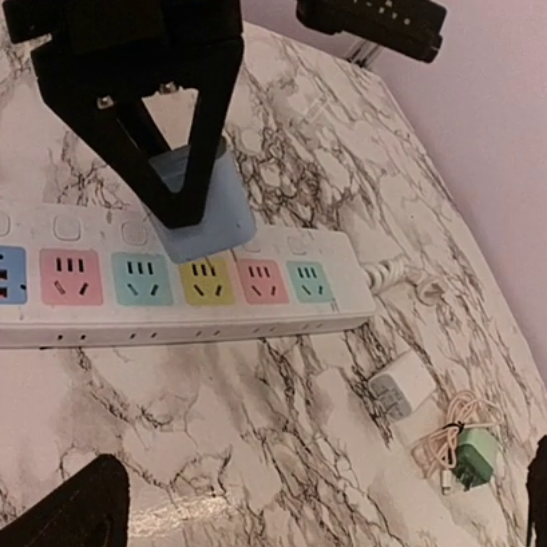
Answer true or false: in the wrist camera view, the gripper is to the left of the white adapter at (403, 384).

true

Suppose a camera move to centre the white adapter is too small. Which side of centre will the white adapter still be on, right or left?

right

